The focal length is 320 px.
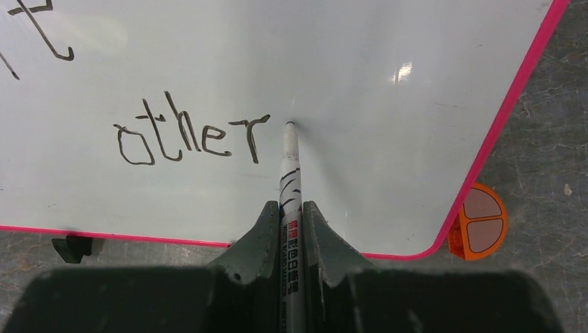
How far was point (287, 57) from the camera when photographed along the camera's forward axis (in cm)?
15.4

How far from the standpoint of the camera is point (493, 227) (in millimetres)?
255

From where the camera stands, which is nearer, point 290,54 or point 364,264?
point 364,264

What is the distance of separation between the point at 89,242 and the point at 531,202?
1.340 ft

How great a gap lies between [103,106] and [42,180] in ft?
0.341

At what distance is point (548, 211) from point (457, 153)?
0.175 metres

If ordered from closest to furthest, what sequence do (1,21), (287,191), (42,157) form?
1. (287,191)
2. (1,21)
3. (42,157)

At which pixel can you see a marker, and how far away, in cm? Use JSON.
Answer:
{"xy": [288, 162], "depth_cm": 14.9}

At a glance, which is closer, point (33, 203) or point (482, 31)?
point (482, 31)

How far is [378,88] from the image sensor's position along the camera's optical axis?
0.160 m

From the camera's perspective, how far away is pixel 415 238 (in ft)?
0.788

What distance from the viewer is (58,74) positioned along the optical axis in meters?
0.174

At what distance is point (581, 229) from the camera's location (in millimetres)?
281

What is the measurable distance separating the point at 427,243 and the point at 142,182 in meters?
0.215

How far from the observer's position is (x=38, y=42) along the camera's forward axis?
0.162 metres

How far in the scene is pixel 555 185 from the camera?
28.4cm

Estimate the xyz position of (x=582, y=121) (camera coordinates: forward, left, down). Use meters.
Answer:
(0.286, -0.261, -0.040)

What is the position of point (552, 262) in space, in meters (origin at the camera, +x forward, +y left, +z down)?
(0.281, -0.231, 0.086)
